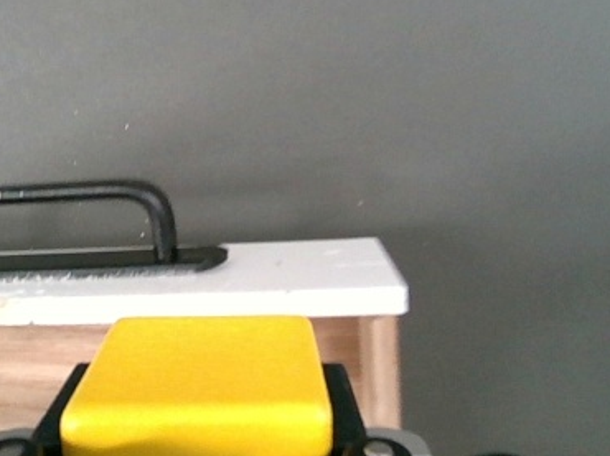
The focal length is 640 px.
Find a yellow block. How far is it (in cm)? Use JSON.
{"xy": [198, 420], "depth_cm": 11.3}
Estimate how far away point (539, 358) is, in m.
0.390
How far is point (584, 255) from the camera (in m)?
0.380
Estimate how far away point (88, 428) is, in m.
0.114
